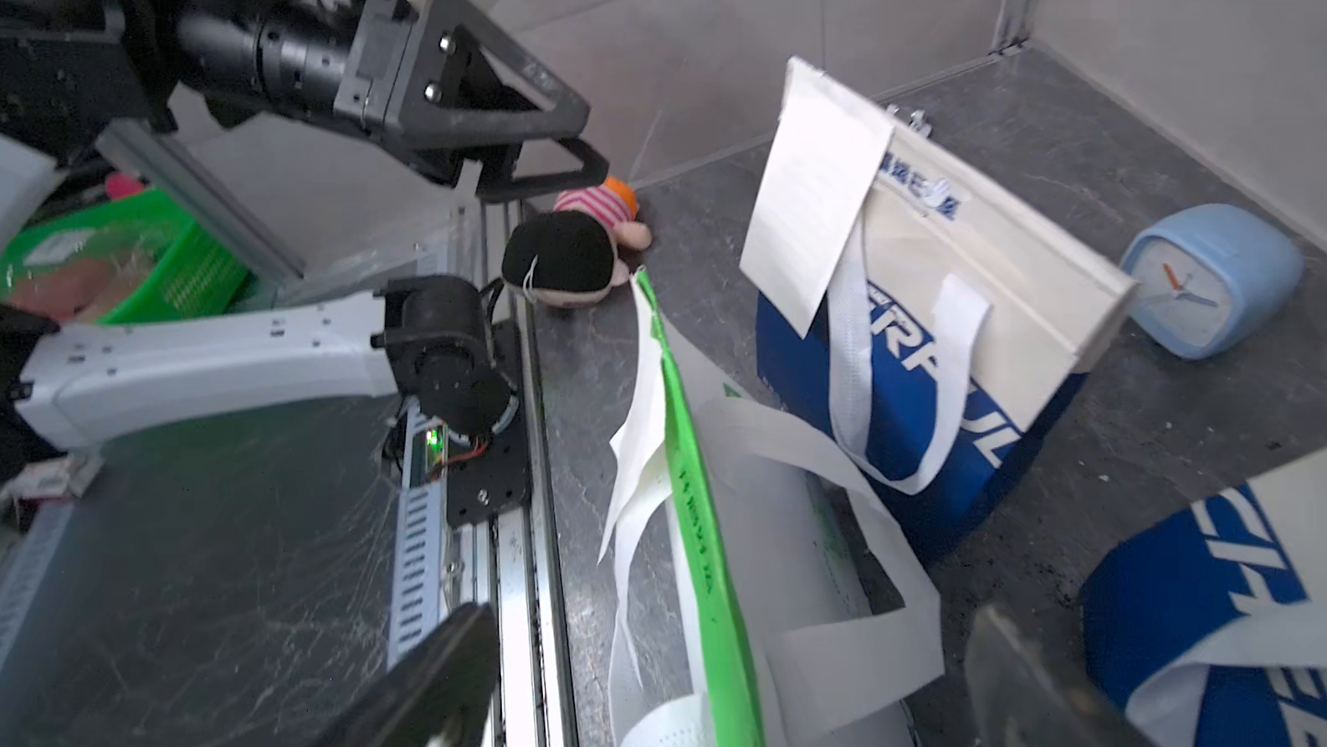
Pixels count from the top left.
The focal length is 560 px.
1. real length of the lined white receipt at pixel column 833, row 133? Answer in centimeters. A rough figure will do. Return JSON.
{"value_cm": 14}
